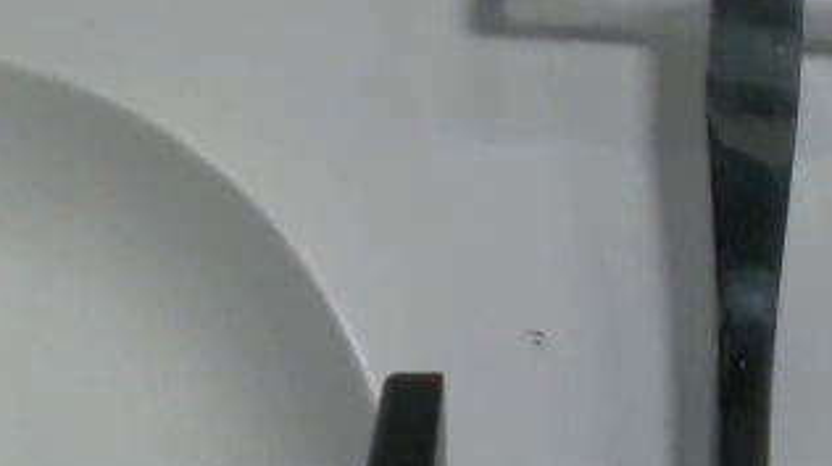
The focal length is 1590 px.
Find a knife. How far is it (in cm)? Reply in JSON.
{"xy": [756, 188], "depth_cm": 29.9}
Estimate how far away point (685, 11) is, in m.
0.30
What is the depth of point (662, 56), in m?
0.31
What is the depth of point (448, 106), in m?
0.31
